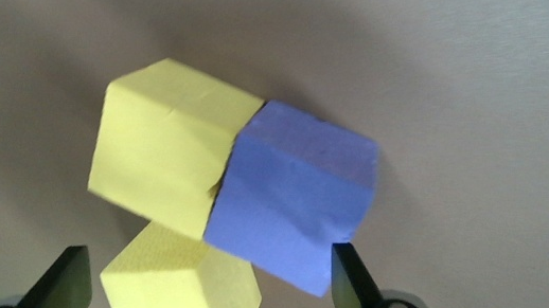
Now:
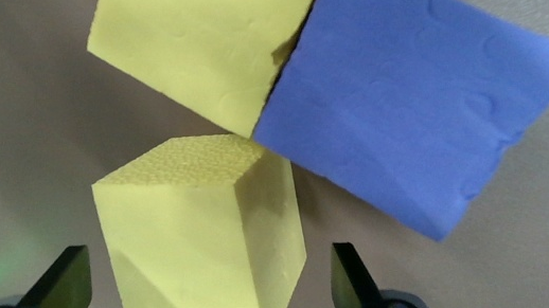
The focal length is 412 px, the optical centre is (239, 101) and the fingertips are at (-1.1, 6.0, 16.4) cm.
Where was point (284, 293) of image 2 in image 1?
out of view
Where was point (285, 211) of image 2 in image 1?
[240, 270]
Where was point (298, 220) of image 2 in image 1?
[251, 274]
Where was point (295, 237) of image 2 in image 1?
[250, 287]
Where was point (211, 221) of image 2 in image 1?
[183, 293]
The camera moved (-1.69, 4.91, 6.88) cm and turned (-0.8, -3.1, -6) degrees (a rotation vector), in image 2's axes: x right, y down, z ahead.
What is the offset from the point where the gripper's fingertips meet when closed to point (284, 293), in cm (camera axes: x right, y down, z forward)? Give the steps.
Match in image 1: out of view, so can't triangulate
Depth by eye ≈ 15.6 cm
Right of the camera = (x − centre x) × depth ÷ focal length = (284 − 239) × 15.6 ÷ 412 = 1.7 cm
Down from the camera = (y − centre y) × depth ÷ focal length = (293 − 101) × 15.6 ÷ 412 = 7.3 cm
From the fingertips = (right, down, depth) − fingertips = (1.7, 7.3, 15.6) − (-1.1, 6.0, 16.4) = (2.8, 1.3, -0.8) cm
Is that point where the fingertips would close? maybe
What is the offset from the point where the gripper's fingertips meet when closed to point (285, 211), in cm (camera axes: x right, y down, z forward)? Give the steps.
Match in image 1: (240, 270)
Lens distortion: small
Corrected for the turn = (240, 270) rotated by (0.8, 3.1, 6) degrees = (245, 264)
Disparity in y = 264 − 211 = 53 px
Pixels from centre = 264 − 101 = 163 px
Depth = (focal length × move down − pixels from centre × move ahead) ÷ disparity = (412 × 4.91 − 163 × 6.88) ÷ 53 = (2022.92 − 1121.44) ÷ 53 = 901.48 ÷ 53 = 17.0 cm
Right of the camera = (x − centre x) × depth ÷ focal length = (285 − 239) × 17.0 ÷ 412 = 1.9 cm
Down from the camera = (y − centre y) × depth ÷ focal length = (211 − 101) × 17.0 ÷ 412 = 4.5 cm
From the fingertips = (right, down, depth) − fingertips = (1.9, 4.5, 17.0) − (-1.1, 6.0, 16.4) = (3.0, -1.5, 0.6) cm
Is that point where the fingertips would close? maybe
